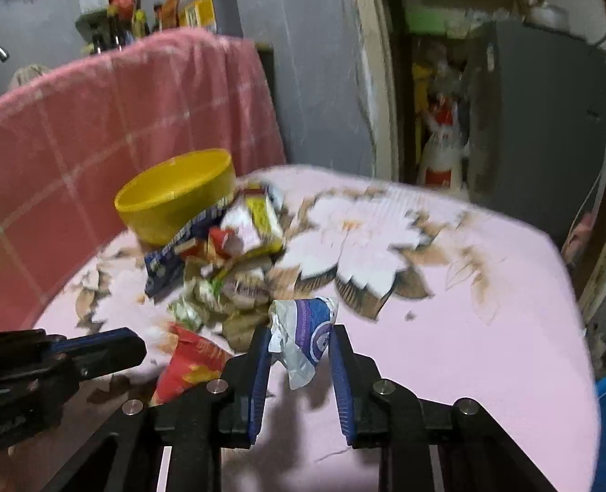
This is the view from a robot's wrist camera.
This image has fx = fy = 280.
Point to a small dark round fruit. I don't see a small dark round fruit.
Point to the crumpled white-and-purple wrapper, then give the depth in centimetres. column 306, row 336, 10 cm
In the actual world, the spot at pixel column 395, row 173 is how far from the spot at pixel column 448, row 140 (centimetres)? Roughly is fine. Approximately 87 cm.
